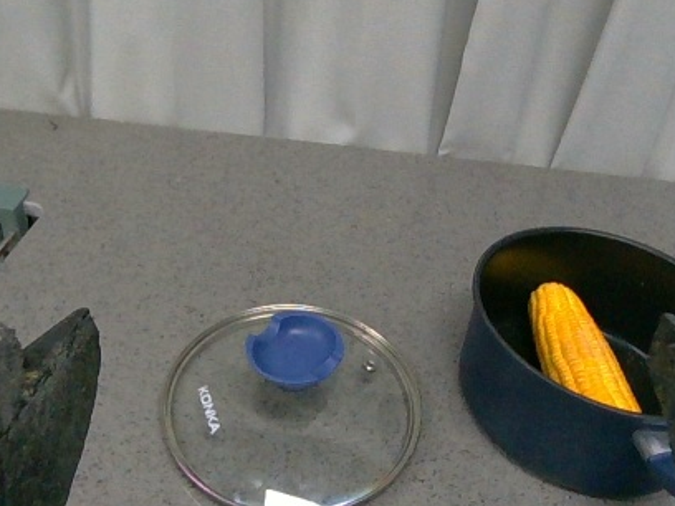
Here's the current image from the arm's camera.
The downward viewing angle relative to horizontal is 37 degrees.
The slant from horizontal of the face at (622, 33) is 86 degrees.
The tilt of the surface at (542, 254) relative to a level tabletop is 84 degrees.
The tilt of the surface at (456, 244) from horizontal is 0 degrees.
